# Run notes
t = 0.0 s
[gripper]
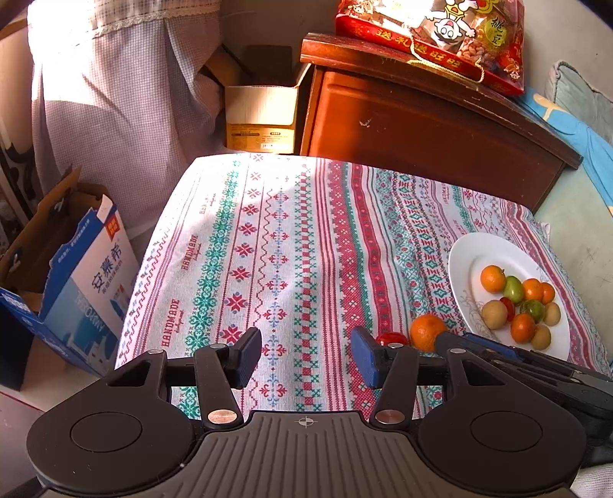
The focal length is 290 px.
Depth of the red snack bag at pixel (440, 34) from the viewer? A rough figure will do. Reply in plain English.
Its depth is about 14 inches.

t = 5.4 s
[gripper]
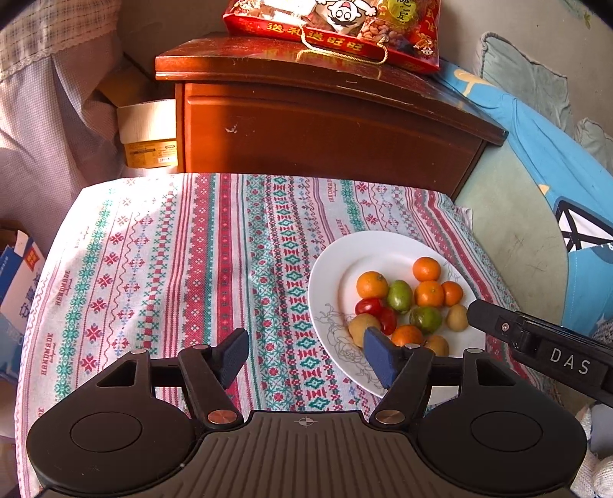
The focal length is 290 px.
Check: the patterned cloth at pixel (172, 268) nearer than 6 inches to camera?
No

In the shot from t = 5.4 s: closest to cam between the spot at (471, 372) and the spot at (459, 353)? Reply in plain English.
Going with the spot at (471, 372).

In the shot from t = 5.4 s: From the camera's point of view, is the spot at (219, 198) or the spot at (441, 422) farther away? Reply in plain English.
The spot at (219, 198), by depth.

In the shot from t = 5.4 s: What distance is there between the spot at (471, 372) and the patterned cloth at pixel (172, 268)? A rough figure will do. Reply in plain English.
Just about 10 inches.

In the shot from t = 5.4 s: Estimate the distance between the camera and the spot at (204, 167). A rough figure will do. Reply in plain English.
I'd say 14 inches.

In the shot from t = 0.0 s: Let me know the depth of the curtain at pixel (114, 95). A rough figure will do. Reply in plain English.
12 inches, roughly.

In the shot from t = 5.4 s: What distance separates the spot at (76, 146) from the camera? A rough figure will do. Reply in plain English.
Maybe 13 inches.

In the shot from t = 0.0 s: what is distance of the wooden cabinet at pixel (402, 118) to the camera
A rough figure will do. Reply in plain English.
Its depth is about 13 inches.

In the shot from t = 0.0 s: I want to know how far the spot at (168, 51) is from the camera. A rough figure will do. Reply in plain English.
Maybe 11 inches.

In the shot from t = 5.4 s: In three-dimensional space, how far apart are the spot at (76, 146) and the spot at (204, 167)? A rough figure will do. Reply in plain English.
Straight line: 10 inches.

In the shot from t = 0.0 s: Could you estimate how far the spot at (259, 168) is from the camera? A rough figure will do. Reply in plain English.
About 13 inches.

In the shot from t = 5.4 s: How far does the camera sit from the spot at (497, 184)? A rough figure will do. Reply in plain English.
About 14 inches from the camera.

